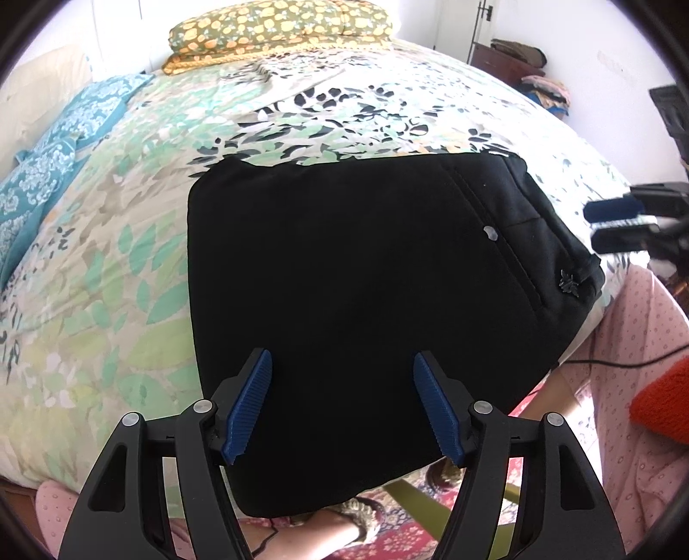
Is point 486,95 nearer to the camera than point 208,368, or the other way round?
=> Point 208,368
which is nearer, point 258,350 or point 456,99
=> Point 258,350
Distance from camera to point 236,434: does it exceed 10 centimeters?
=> No
